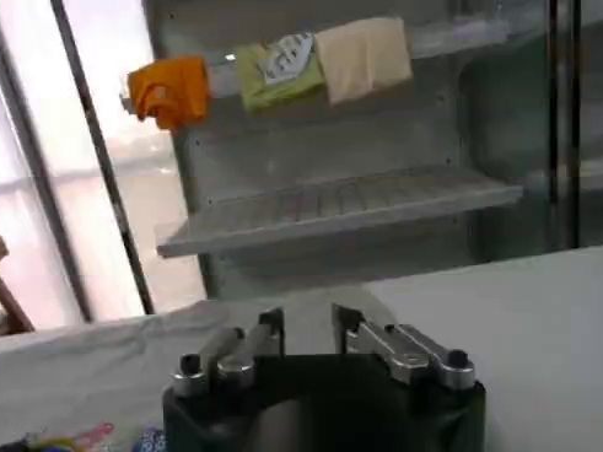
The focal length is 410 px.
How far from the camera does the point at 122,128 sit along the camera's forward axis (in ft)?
5.082

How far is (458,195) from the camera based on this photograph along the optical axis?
975mm

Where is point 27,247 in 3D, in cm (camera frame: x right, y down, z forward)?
(-119.6, 9.4, 175.4)

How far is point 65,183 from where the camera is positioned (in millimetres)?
1645

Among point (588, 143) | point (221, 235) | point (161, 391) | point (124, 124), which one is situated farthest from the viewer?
point (124, 124)

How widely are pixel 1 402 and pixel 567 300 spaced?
20.17 inches

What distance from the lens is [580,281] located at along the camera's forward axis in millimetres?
381

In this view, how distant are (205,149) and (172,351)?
1.029m

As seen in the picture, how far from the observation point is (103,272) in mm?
1734

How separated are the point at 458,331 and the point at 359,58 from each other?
716 mm

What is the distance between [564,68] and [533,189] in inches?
10.44

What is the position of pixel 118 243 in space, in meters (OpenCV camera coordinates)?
(-0.763, 0.075, 1.687)

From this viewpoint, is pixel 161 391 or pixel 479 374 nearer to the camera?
pixel 479 374

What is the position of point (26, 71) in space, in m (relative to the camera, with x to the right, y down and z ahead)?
(-1.046, -0.584, 1.538)

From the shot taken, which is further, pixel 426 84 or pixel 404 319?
pixel 426 84

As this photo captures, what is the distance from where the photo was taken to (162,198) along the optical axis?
1602mm

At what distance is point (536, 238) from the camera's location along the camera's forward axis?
95.8 centimetres

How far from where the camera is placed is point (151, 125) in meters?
1.524

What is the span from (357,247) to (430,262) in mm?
248

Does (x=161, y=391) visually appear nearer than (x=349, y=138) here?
Yes

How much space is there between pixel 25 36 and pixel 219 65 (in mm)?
1045

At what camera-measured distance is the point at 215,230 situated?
1076 millimetres

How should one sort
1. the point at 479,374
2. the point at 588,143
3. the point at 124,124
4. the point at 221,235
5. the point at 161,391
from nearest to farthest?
the point at 479,374 → the point at 161,391 → the point at 221,235 → the point at 588,143 → the point at 124,124
